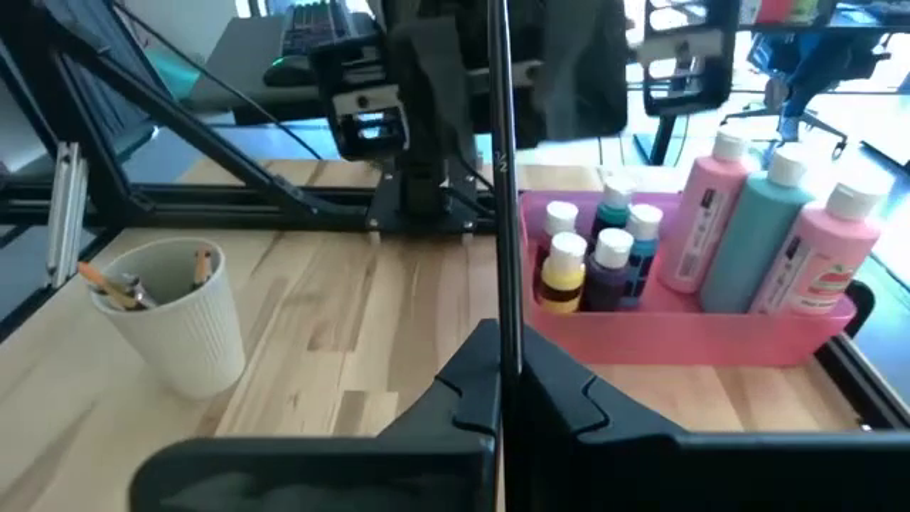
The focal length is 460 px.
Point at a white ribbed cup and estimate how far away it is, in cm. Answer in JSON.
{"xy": [181, 334], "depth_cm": 31.2}
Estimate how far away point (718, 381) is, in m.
0.381
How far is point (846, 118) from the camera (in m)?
2.949
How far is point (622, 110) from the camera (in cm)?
18.6
